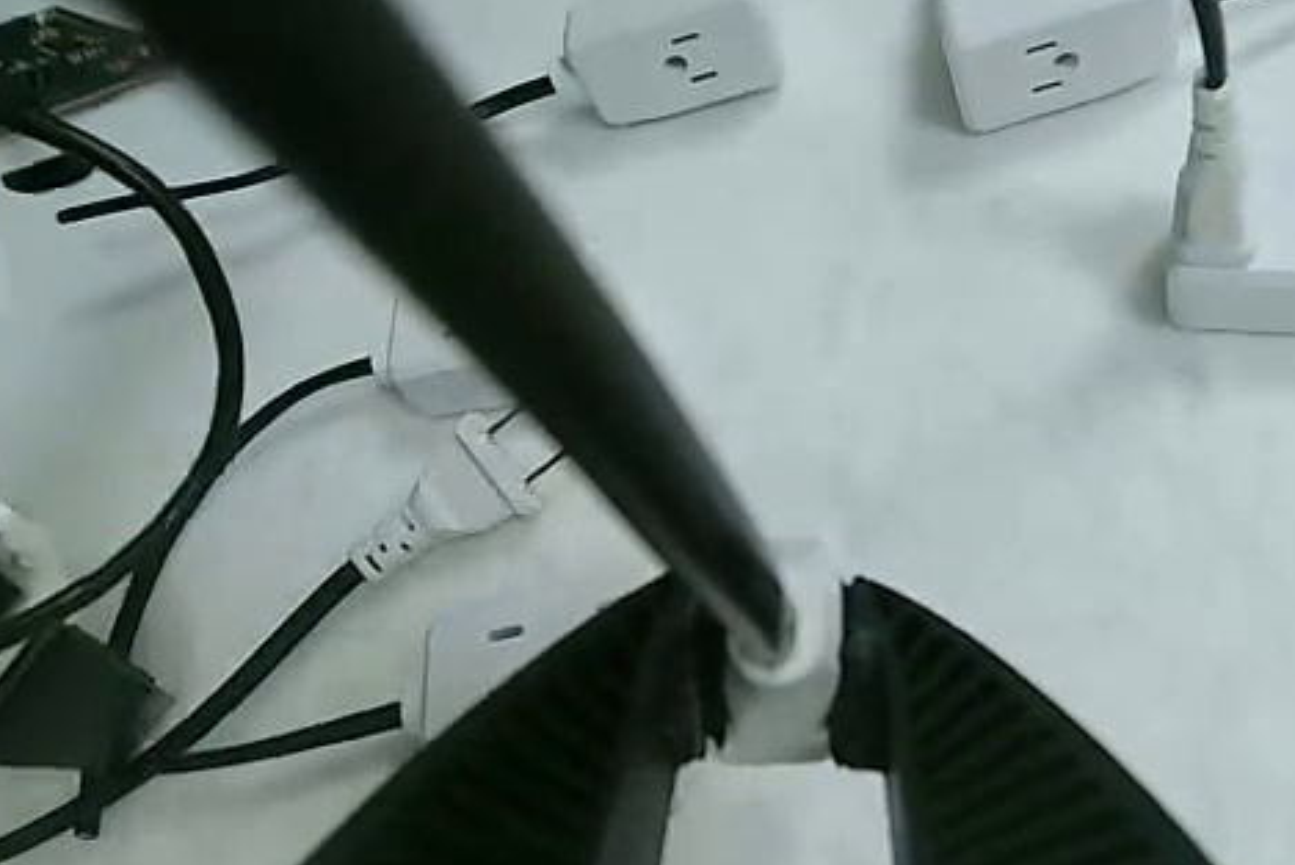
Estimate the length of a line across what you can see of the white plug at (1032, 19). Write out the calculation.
True span ≈ 4.9 cm
Edges: (940, 19), (1174, 19)
Span in pixels = 1174 - 940 = 234 px
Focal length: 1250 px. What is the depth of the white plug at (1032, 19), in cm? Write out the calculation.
Depth = focal length · true span / span in pixels = 1250 · 4.9 / 234 = 26.2 cm
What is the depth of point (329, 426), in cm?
29.6
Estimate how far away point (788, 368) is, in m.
0.271
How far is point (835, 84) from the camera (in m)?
0.306
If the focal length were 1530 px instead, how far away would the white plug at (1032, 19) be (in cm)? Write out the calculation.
Depth = focal length · true span / span in pixels = 1530 · 4.9 / 234 = 32.0 cm
